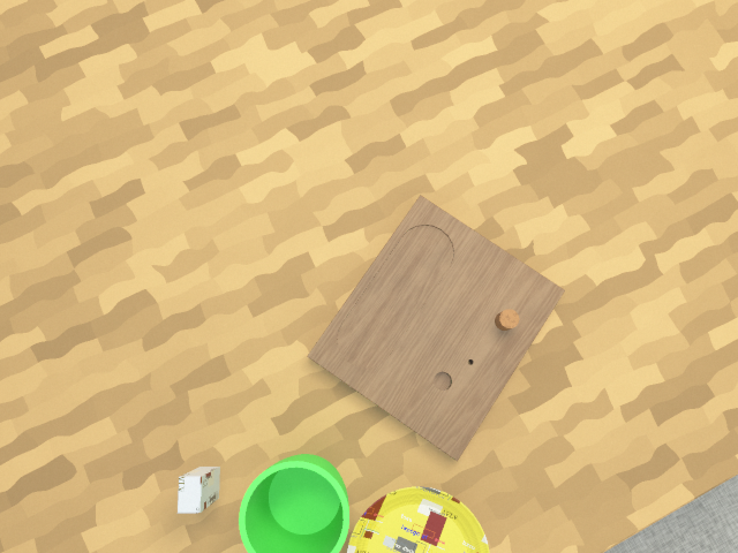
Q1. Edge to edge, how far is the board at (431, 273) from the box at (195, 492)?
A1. 11.9 centimetres.

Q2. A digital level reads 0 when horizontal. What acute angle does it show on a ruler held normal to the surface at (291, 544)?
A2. 3°.

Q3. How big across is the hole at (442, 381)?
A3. 1.6 centimetres.

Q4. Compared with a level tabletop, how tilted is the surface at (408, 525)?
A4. 0°.

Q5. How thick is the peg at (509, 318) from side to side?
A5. 1.7 centimetres.

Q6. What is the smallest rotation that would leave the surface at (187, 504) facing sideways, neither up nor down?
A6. 90°.

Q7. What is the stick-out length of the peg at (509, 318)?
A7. 1.9 centimetres.

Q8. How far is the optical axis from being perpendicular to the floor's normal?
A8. 79°.

